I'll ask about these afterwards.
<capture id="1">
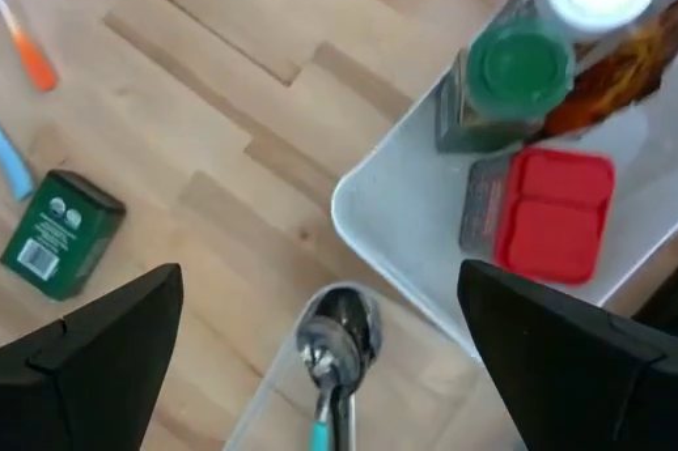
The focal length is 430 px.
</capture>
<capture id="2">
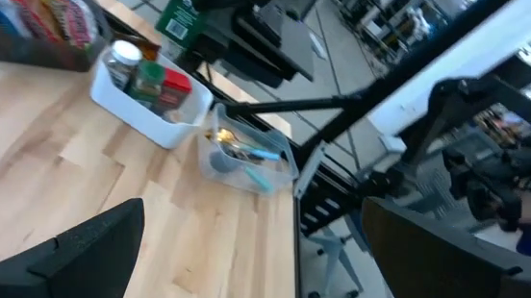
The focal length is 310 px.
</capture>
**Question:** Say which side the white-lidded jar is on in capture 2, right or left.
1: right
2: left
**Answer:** 2: left

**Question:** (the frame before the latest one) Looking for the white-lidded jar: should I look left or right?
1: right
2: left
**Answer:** 1: right

